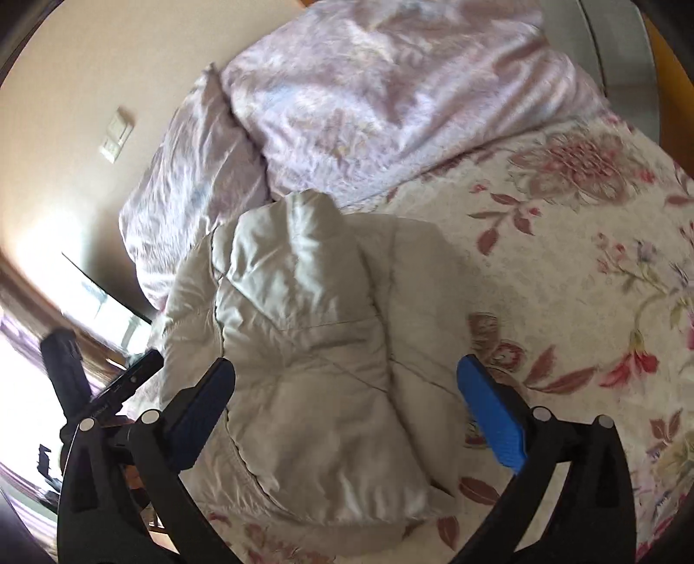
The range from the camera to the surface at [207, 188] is 44 centimeters.
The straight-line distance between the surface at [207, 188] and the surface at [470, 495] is 57 centimeters.
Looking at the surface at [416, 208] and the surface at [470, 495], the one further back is the surface at [416, 208].
